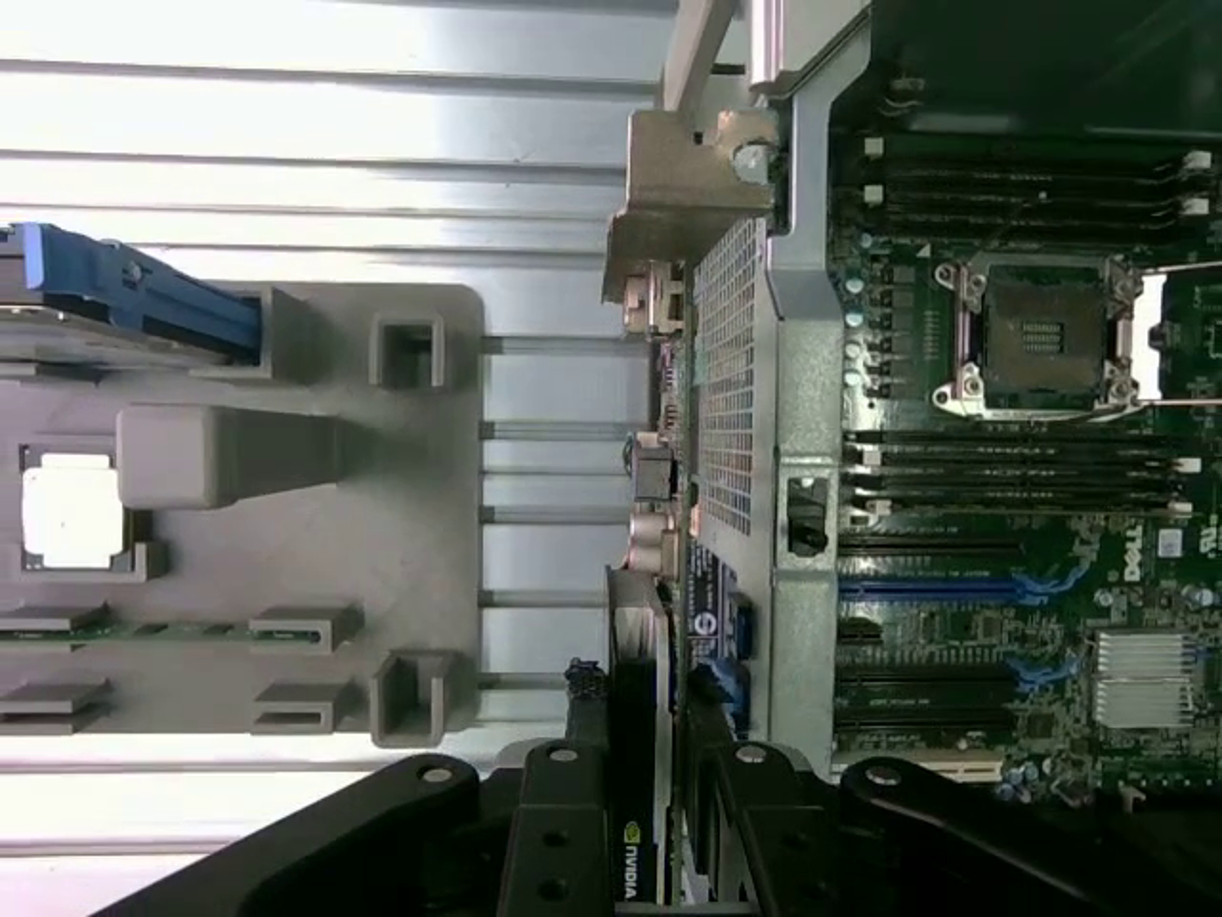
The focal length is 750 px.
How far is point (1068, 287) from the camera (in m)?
0.341
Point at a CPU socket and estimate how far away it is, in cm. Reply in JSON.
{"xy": [1041, 319], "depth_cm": 34.1}
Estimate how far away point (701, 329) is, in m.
0.303
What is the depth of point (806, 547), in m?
0.190
